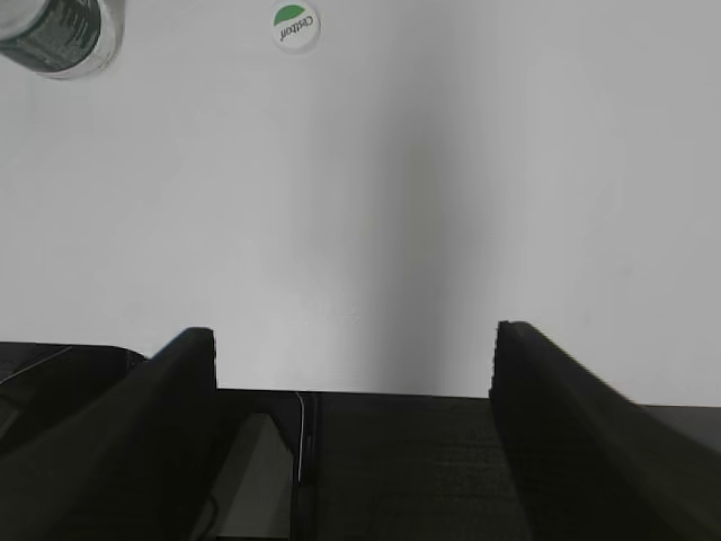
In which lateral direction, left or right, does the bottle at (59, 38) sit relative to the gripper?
left

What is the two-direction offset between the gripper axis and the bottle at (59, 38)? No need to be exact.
6 in to the left, 2 in up

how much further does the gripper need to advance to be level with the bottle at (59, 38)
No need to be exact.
about 8 in

